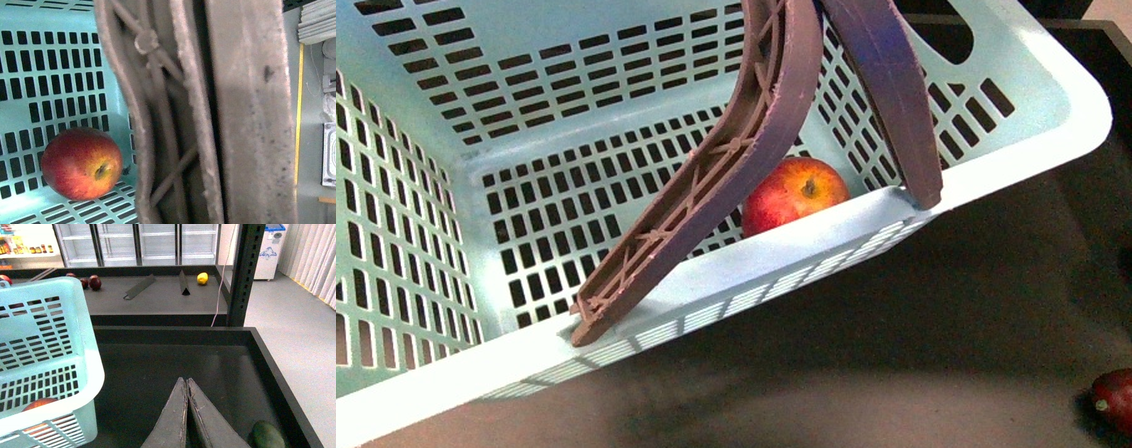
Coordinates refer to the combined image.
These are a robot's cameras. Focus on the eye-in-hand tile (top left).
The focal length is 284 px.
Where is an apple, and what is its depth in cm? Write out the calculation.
Position in the image: (82, 163)
Edge pixels: (53, 139), (112, 188)
Apparent size = √((112 − 53)² + (188 − 139)²) = 77 px
Physical size ≈ 7.2 cm
Depth = focal length × physical size / apparent size = 284 × 7.2 / 77 = 26.6 cm
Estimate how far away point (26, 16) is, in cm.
26.8
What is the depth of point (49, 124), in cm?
29.8
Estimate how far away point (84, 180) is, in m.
0.25
